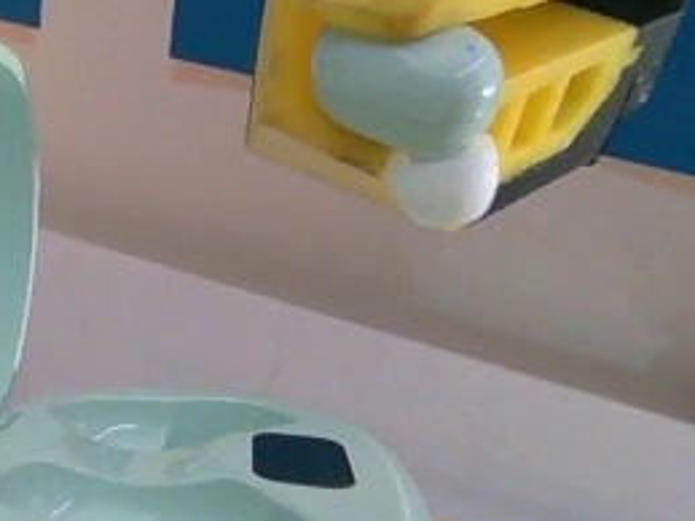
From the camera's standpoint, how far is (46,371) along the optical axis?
594 millimetres

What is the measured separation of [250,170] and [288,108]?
66.4 centimetres

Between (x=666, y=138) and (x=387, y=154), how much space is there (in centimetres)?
60.4

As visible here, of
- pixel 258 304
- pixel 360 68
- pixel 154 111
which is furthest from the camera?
pixel 154 111

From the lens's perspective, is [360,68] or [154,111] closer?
[360,68]

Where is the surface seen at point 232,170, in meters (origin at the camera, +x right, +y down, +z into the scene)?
(-0.087, -0.067, 0.784)

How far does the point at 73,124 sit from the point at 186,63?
114 mm

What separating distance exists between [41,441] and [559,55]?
0.086 metres

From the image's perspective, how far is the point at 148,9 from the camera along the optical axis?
2.473 ft

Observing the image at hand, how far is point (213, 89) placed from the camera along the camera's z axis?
764 mm

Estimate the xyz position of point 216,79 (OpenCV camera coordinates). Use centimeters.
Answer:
(-9.6, -13.2, 76.0)

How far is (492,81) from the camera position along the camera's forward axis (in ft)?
0.376

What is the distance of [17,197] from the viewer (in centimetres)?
10.8

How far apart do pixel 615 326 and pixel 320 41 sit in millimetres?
660

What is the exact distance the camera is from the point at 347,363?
2.178ft

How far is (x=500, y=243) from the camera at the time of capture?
748mm

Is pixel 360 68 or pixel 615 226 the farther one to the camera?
pixel 615 226

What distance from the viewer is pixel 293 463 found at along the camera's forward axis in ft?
0.308

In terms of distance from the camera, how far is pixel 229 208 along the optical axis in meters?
0.796

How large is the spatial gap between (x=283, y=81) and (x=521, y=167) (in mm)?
46

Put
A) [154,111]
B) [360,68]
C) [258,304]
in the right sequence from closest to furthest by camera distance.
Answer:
[360,68] < [258,304] < [154,111]

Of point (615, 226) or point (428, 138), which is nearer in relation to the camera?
point (428, 138)

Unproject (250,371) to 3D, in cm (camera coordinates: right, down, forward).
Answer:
(-5.9, 6.6, 63.4)
